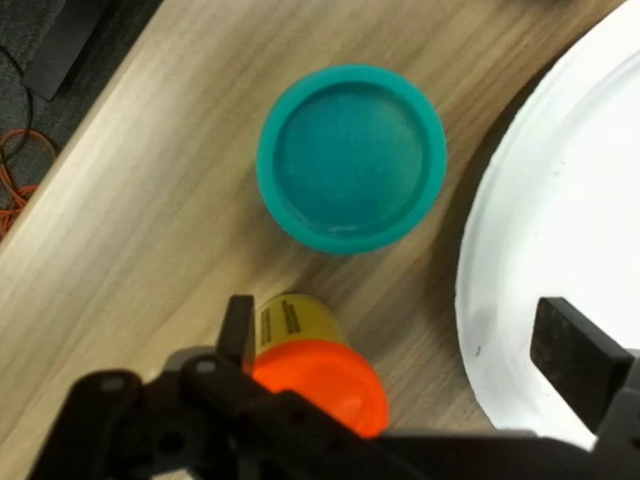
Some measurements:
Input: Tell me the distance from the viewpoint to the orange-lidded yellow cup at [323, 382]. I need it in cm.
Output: 16.0cm.
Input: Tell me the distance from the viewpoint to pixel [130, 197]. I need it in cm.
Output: 19.0cm.
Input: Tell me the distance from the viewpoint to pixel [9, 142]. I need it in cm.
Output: 120.5cm.
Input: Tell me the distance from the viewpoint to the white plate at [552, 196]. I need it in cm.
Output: 20.8cm.
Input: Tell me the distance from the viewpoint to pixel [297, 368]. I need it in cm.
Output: 15.8cm.
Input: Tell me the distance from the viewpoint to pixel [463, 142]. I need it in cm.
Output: 20.0cm.
